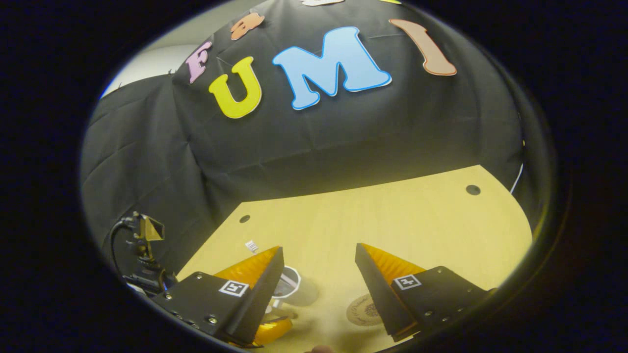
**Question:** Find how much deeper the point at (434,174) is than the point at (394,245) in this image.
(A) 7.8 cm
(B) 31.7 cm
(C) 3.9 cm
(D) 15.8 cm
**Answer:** D

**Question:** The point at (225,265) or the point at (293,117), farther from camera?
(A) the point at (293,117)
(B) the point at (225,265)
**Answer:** A

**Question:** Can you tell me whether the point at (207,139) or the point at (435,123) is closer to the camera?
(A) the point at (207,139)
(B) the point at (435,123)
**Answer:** B

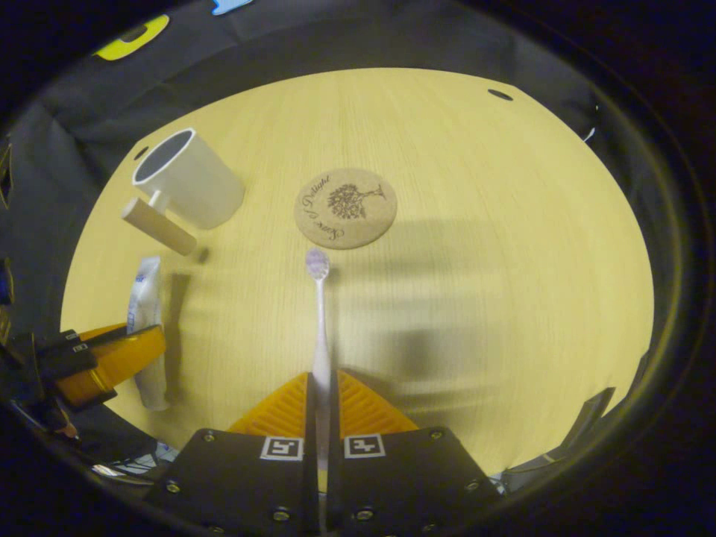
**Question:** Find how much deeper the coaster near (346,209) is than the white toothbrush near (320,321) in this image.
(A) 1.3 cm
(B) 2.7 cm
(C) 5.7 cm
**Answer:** C

